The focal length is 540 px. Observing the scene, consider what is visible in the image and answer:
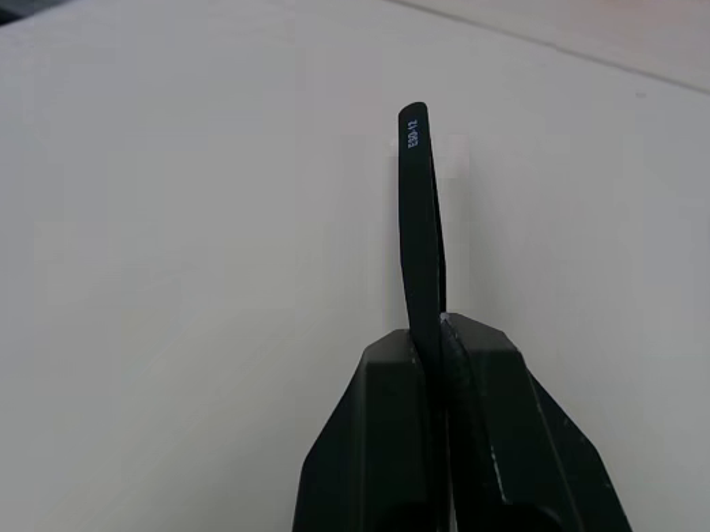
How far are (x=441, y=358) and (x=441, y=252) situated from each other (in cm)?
3.2

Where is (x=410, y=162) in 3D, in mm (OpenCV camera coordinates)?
(13, -25, 130)

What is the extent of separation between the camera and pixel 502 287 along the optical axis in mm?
137

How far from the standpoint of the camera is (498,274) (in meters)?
0.140

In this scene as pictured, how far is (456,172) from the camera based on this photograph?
17.0 centimetres

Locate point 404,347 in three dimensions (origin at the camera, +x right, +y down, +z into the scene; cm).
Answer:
(0.8, 1.3, 8.2)

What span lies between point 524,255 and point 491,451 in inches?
3.68

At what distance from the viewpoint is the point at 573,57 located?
0.235 meters

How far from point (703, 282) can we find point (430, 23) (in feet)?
0.569

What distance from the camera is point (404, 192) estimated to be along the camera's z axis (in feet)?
0.411

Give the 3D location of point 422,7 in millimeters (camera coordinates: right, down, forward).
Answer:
(34, -128, 267)

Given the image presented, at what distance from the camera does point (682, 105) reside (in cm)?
20.9

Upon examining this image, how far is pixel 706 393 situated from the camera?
11.8 centimetres

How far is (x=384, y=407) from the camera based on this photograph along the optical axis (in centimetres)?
6.7

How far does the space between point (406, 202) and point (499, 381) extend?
0.205 feet

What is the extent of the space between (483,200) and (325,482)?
116mm

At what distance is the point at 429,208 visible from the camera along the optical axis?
0.118 m

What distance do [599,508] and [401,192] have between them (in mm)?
84
